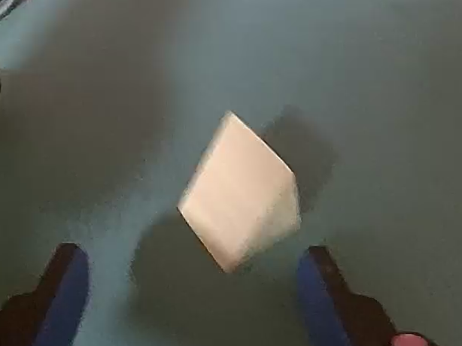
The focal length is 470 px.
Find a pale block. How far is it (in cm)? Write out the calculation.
Pixel: (241, 195)
Opposite edges: (206, 151), (273, 242)
Size in pixels = sqrt((273 - 206)^2 + (242 - 151)^2) = 113 px
Actual size: about 3.3 cm
Distance = focal length * actual size / size in pixels = 470 * 3.3 / 113 = 13.7 cm
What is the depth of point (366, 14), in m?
0.197
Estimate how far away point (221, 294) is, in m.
0.129
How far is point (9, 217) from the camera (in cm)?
16.9
